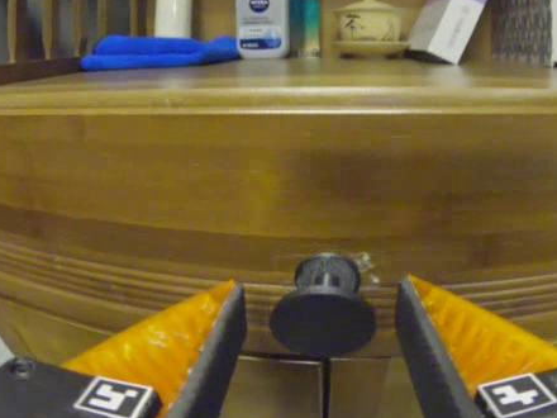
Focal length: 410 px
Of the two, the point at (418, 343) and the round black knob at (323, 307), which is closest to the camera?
Going with the point at (418, 343).
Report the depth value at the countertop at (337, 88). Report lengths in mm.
150 millimetres or so.
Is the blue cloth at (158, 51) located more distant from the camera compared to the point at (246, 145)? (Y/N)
Y.
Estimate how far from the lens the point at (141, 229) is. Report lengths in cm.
The point at (141, 229) sits about 18.4 centimetres away.
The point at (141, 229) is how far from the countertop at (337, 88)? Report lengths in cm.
11.4 centimetres or so.
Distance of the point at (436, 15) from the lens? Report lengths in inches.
Around 12.0 inches.
